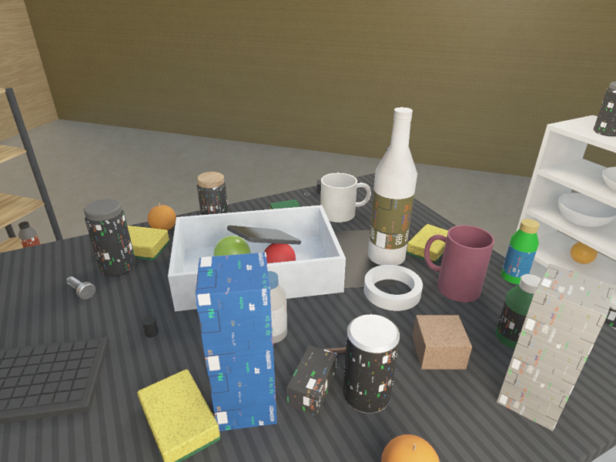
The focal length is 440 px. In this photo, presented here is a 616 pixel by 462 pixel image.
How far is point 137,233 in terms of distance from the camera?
0.92 metres

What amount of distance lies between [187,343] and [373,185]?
0.69 m

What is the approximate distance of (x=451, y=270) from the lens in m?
0.77

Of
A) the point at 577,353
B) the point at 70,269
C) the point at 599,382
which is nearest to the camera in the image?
the point at 577,353

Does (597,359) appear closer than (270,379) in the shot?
No

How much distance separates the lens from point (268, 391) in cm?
54.5

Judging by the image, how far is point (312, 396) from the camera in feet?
1.88

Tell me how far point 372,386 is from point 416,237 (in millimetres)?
429

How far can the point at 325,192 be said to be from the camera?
100.8 centimetres

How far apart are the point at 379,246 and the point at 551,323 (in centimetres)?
38.8

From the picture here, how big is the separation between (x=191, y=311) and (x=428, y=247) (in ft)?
1.45

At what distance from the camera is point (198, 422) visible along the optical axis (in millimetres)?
549

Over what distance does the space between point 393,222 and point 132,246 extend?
0.50m

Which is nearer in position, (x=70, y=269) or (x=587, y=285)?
(x=587, y=285)

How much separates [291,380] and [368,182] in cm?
72.9

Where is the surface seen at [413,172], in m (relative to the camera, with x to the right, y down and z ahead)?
(0.188, -0.105, 0.793)

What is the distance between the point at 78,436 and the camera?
0.56 m

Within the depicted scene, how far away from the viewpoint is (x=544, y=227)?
1.71 meters

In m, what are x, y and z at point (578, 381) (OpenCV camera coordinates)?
(0.392, 0.218, 0.641)

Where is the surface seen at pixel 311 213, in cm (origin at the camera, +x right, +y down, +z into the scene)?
(0.7, -3.7, 93.8)

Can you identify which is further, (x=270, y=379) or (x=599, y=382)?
(x=599, y=382)

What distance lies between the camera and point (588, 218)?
56.38 inches

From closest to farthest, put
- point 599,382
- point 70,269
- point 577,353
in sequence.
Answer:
1. point 577,353
2. point 599,382
3. point 70,269
